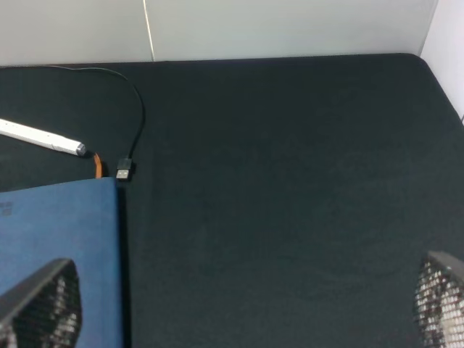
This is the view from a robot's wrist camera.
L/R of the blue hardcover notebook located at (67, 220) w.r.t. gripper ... Left
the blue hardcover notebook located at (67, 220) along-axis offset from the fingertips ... 0.257m
